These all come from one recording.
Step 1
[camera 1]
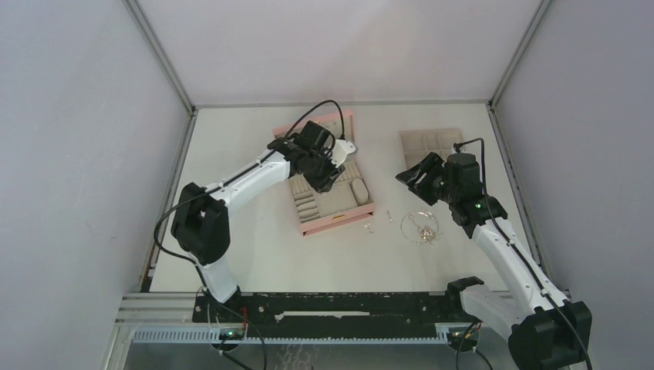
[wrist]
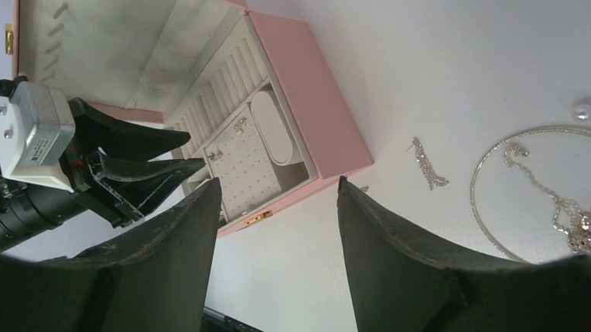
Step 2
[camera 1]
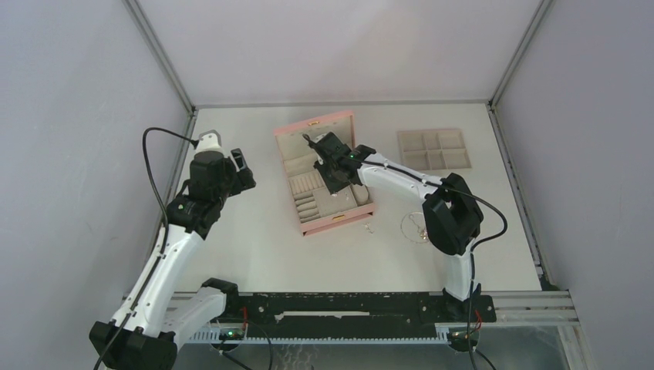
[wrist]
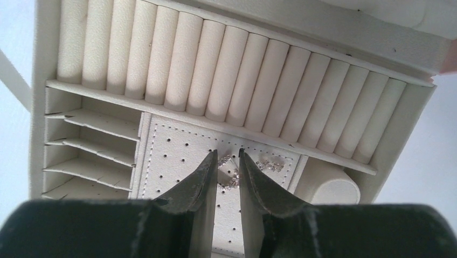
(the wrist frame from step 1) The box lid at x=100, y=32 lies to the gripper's left.
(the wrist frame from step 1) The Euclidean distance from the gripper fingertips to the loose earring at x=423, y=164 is 18.3 cm.
